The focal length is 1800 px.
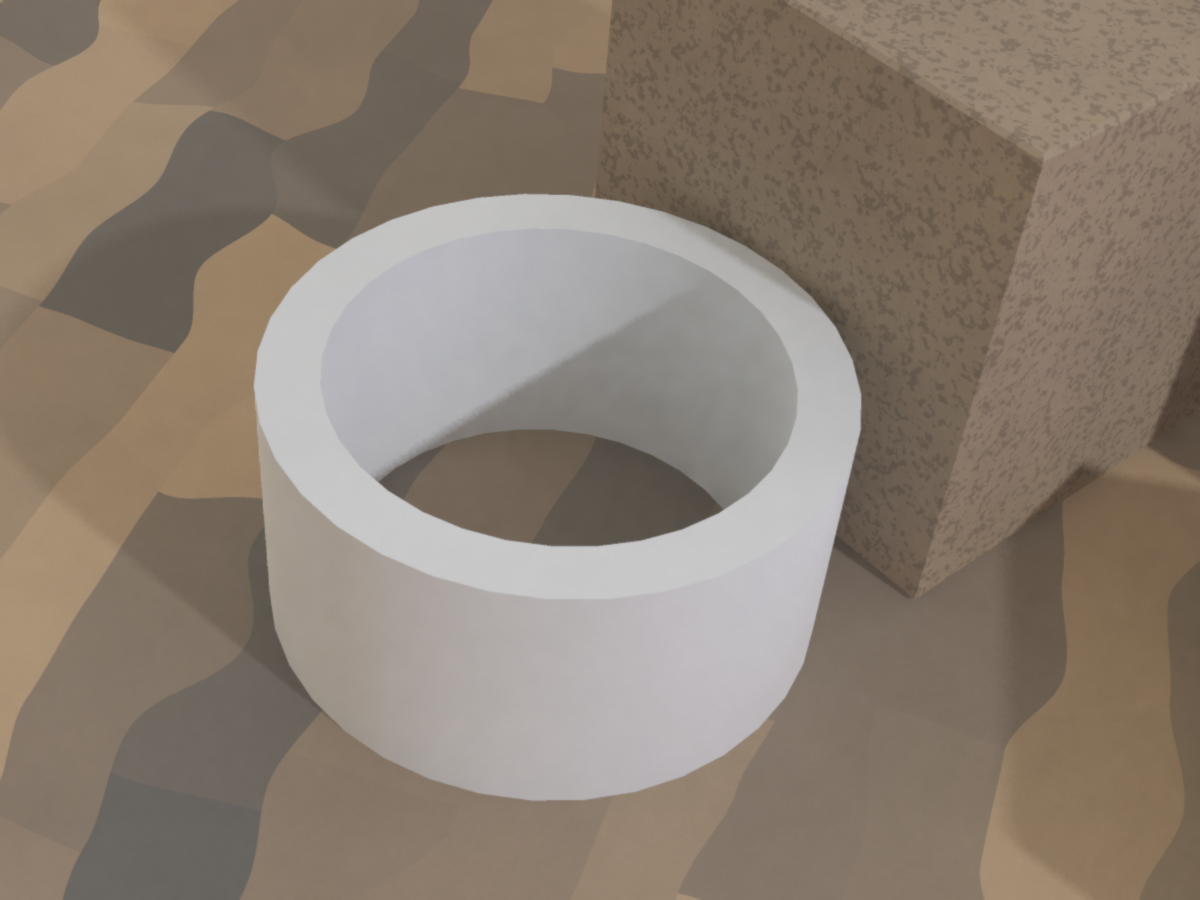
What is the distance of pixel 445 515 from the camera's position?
329 mm

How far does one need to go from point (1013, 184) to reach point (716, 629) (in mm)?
78

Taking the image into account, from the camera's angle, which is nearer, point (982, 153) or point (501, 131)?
point (982, 153)

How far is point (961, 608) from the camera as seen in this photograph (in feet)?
1.056

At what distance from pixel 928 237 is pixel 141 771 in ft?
0.490

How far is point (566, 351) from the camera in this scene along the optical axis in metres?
0.334

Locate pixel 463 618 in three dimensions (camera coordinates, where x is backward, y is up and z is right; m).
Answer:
(-0.258, -0.024, -0.020)

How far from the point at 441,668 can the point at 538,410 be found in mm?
87

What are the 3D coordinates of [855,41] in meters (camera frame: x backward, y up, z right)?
(-0.276, 0.063, 0.039)

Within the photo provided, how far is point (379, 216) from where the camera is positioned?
39.3 centimetres

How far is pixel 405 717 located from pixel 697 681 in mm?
46

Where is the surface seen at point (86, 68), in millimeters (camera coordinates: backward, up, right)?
(-426, 90, -121)

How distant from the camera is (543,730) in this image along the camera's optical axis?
0.273 m

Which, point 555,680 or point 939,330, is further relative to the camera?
point 939,330

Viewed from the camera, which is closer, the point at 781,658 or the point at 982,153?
the point at 982,153

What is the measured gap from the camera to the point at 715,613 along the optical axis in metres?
0.264

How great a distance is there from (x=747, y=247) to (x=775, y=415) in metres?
0.032

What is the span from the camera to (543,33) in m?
0.452

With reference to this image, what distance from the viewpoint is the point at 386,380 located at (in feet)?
1.047

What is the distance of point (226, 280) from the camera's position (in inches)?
14.68

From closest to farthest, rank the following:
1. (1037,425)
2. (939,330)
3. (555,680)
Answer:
(555,680), (939,330), (1037,425)

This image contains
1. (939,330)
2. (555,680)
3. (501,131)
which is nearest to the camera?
(555,680)

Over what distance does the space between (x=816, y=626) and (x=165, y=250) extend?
0.161m
